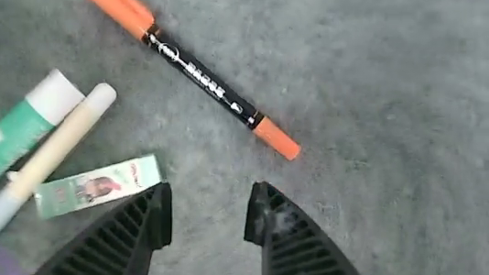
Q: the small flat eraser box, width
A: 1.7cm
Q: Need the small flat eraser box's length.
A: 5.9cm
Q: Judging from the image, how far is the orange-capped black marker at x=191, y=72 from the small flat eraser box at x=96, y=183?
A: 7.3cm
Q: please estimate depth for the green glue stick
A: 19.5cm
